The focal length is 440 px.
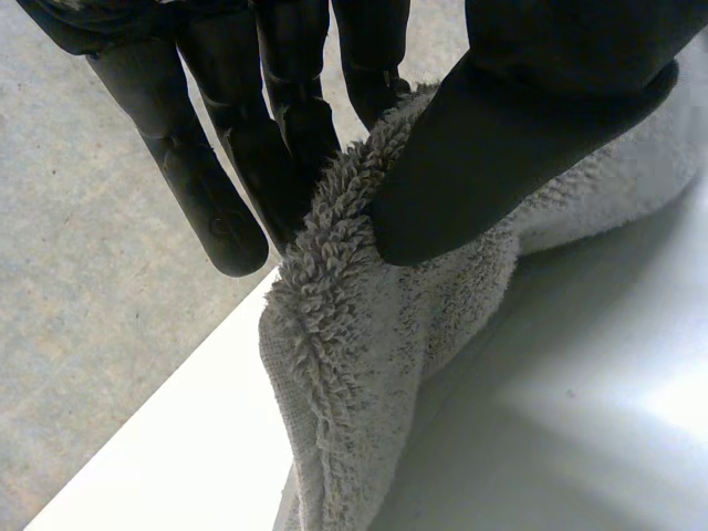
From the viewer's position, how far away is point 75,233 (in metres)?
0.61

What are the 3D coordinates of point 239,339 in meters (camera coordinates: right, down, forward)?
(-0.163, 0.099, 0.614)

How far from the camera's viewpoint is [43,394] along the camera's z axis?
59.6 centimetres

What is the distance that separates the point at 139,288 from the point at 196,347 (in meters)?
0.12

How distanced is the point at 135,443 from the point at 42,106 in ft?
1.55

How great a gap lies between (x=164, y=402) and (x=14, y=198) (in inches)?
13.42

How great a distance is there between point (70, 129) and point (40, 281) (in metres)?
0.21

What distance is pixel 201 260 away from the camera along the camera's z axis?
687 millimetres

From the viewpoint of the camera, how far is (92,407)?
62.2cm

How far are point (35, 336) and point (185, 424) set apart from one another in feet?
0.85

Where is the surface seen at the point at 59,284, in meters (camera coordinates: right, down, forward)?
(-0.413, 0.022, 0.601)

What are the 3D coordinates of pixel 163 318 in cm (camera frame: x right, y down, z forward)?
(-29.4, 7.5, 66.3)

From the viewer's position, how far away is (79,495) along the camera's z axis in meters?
0.56

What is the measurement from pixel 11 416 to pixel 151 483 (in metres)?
0.26

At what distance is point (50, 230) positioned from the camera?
1.953 ft

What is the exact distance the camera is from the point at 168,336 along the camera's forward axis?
666 mm

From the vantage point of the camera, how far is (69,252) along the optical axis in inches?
23.85

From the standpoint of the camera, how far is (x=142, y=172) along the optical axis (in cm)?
64.5
